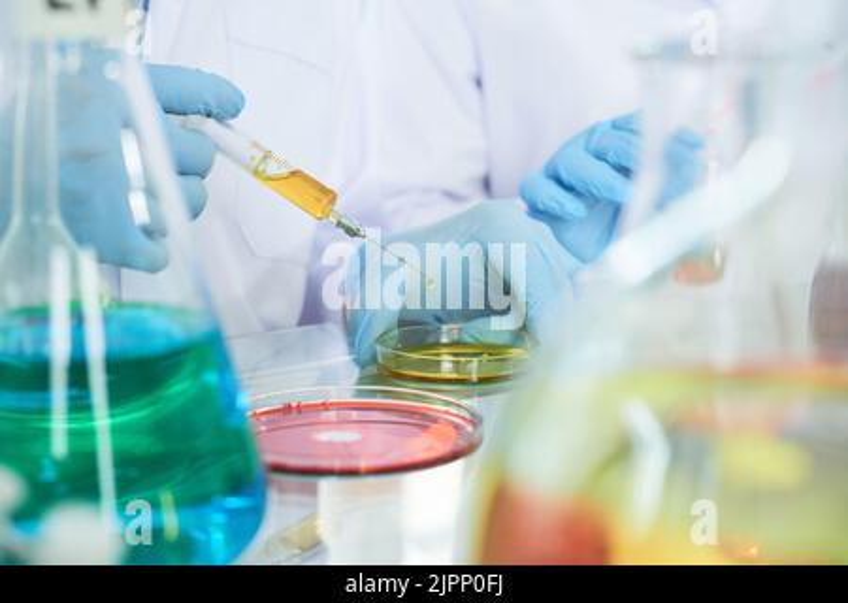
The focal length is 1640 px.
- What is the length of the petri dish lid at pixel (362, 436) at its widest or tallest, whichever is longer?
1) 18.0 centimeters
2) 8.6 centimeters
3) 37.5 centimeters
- 2
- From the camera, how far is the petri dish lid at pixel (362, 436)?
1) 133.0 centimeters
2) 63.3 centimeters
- 2
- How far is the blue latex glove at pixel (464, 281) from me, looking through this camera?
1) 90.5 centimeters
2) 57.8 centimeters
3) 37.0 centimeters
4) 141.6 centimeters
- 1
